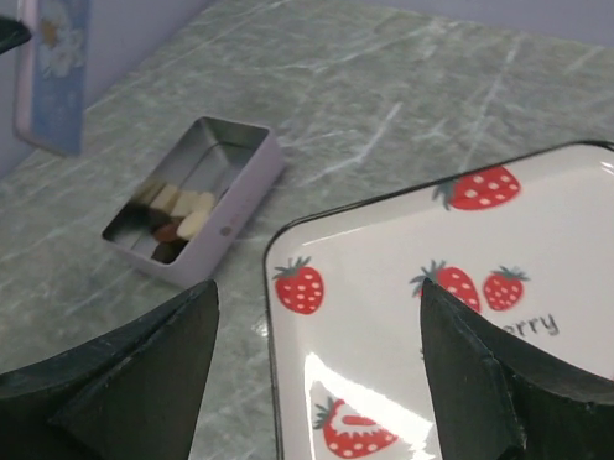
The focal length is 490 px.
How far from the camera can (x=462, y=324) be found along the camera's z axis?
0.339 ft

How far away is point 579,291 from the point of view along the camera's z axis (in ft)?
1.24

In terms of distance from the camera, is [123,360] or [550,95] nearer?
[123,360]

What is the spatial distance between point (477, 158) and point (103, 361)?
0.46m

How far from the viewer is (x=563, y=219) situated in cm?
41.7

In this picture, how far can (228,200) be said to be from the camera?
0.50 meters

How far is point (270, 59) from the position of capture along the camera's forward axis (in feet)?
2.31

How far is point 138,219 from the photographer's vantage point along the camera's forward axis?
55.2 cm

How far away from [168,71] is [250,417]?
1.868 feet

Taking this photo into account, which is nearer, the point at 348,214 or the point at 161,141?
the point at 348,214

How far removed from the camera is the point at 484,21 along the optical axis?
0.61m

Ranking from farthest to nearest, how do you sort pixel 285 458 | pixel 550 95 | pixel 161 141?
pixel 161 141, pixel 550 95, pixel 285 458

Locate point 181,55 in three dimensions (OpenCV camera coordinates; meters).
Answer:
(-0.200, -0.280, 0.788)

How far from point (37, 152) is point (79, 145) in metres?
0.31

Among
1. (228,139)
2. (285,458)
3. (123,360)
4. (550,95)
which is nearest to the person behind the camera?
(123,360)

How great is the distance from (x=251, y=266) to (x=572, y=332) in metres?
0.29

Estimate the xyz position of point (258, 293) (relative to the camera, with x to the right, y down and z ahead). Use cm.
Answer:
(-4.7, 6.1, 47.3)

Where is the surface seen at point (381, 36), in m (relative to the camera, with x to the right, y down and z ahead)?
(0.102, -0.264, 0.659)

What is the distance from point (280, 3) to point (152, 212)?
1.458 feet

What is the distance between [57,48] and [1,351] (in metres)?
0.32

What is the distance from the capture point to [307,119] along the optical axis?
60.3cm

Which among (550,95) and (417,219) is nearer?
(417,219)

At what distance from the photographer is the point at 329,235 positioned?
1.581 feet
